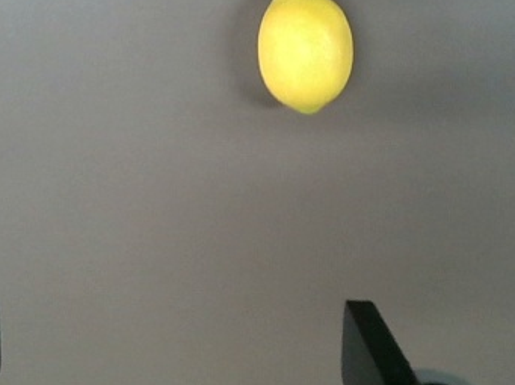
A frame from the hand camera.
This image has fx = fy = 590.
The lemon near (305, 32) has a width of 7.0 cm.
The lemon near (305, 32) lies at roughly 38.3 cm from the camera.
